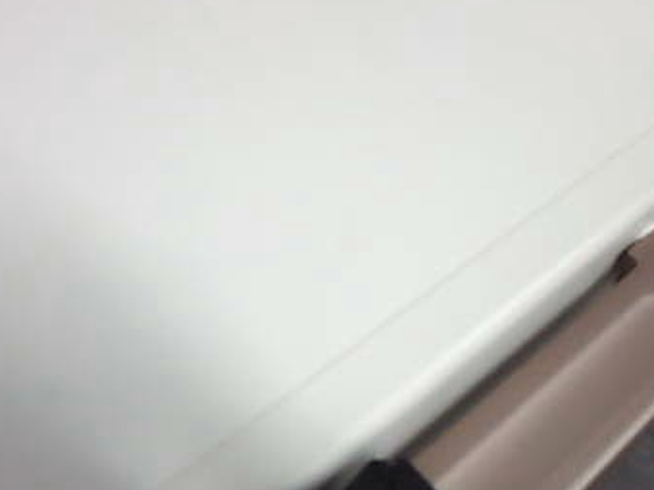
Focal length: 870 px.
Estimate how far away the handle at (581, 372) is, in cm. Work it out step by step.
True size ≈ 2.3 cm
Endpoints: (550, 340), (639, 431)
Size in pixels = √((639 - 550)² + (431 - 340)²) = 127 px
Depth = focal length × true size / size in pixels = 870 × 2.3 / 127 = 15.8 cm
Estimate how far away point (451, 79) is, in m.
0.180
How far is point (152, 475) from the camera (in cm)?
12.2
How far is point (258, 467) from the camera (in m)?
0.124
